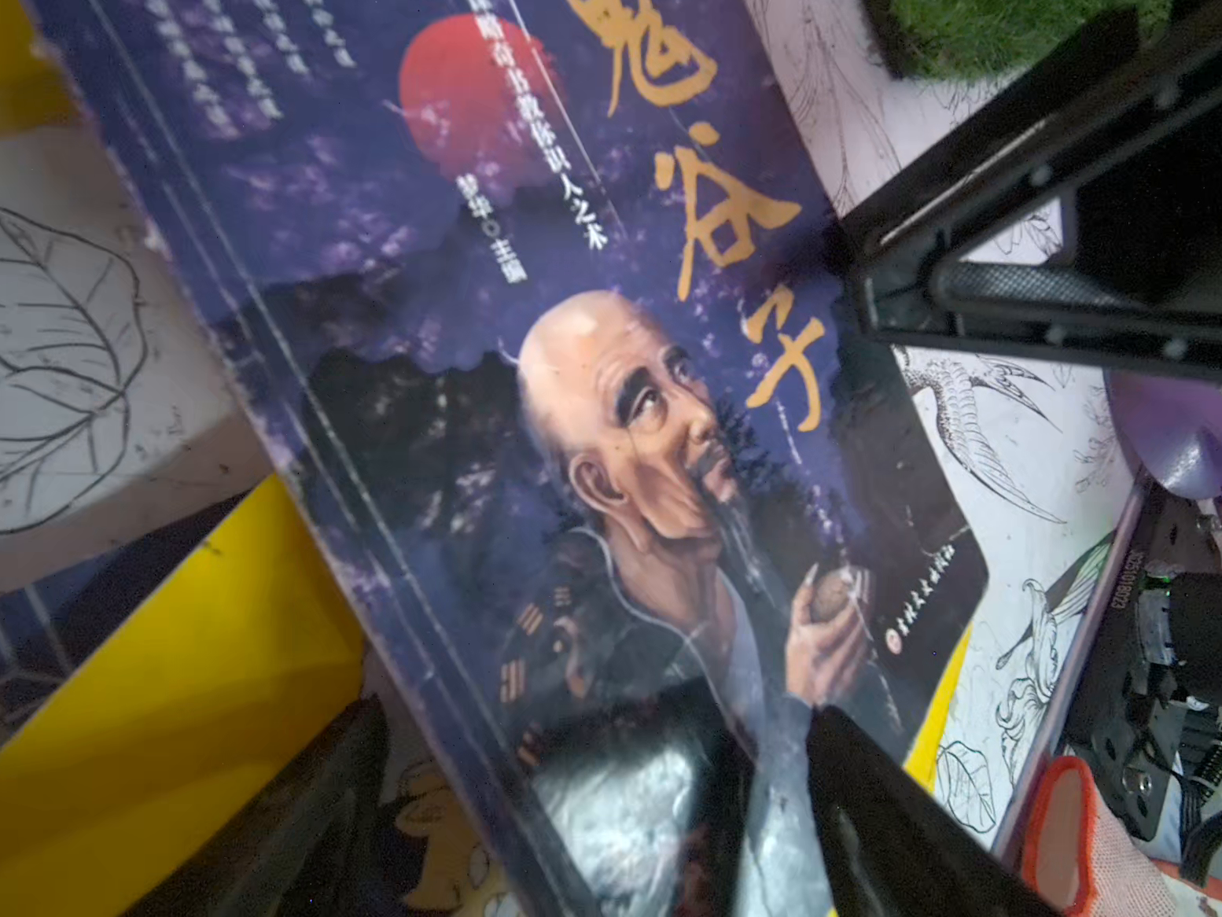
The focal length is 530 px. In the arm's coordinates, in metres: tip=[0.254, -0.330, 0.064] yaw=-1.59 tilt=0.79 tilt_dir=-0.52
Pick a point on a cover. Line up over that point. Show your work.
Cover: at (483, 197)
Going straight down, the gripper lands at: (588, 740)
Error right in the picture ≈ -0.023 m
Error up in the picture ≈ 0.092 m
Picture right, in the arm's axes = (cos(yaw), sin(yaw)) = (cos(-1.59), sin(-1.59)) = (-0.019, -1.000)
Picture up, in the arm's axes = (-sin(yaw), cos(yaw)) = (1.000, -0.019)
Move = error right * picture right + error up * picture up = -0.023 * (-0.019, -1.000) + 0.092 * (1.000, -0.019) = (0.092, 0.021) m
Goal = tip + move = (0.254, -0.330) + (0.092, 0.021) = (0.346, -0.309) m
Length of the move = sqrt(0.092^2 + 0.021^2) = 0.094 m
Lined up before moving (within 0.02 m)? 0.094 >= 0.02, so no
